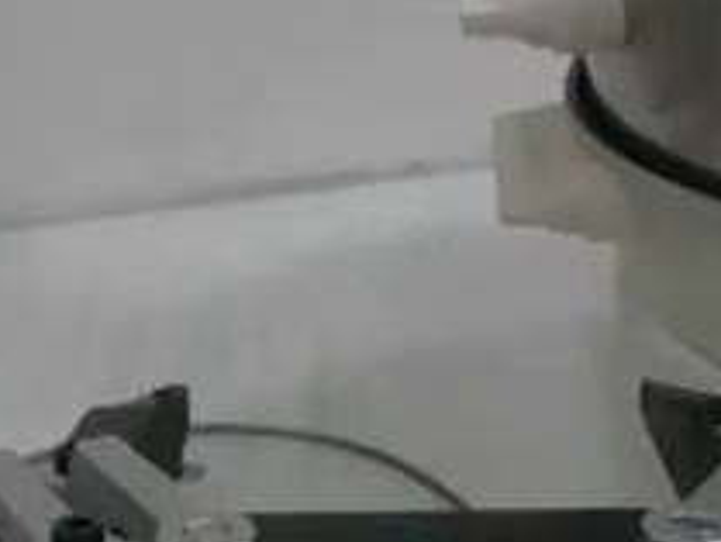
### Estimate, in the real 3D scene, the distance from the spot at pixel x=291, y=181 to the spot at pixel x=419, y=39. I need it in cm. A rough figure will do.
12 cm.

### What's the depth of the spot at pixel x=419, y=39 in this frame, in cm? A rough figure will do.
69 cm.

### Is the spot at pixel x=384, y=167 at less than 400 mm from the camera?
No.

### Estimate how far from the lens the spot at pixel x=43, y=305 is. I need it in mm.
623 mm.

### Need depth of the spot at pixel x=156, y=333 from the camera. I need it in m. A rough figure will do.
0.58 m.

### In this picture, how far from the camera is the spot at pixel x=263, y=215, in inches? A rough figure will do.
27 in.

